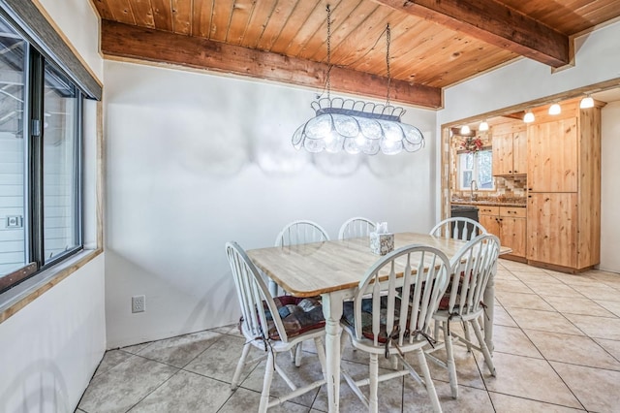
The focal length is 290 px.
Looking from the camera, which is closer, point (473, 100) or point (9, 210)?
point (9, 210)

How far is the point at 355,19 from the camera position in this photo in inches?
81.4

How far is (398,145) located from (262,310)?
155cm

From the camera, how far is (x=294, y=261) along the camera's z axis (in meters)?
1.72

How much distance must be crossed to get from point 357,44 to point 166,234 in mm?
2171

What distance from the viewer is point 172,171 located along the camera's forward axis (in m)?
2.27

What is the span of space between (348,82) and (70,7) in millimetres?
2140

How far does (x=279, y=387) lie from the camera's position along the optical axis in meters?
1.68

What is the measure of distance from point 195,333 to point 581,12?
12.0 ft

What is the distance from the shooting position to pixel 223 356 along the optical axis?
2.02m

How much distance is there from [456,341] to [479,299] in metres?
0.35

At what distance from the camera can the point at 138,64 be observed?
2170 mm

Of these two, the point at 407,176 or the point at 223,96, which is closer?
the point at 223,96

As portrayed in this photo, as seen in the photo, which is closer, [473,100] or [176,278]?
[176,278]

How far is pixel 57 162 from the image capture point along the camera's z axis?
62.2 inches

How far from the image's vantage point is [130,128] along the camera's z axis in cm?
214

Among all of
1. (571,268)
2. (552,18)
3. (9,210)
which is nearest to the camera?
(9,210)

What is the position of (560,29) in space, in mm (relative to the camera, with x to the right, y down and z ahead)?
(1921, -1356, 2236)

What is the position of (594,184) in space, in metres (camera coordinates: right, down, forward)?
(3.82, -0.29, 3.91)

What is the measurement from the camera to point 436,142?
139 inches

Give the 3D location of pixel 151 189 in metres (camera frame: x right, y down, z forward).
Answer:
(-1.20, -0.13, 2.21)

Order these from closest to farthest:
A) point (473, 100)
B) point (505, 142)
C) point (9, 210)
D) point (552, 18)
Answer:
point (9, 210)
point (552, 18)
point (473, 100)
point (505, 142)

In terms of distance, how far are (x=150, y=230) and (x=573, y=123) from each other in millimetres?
5019
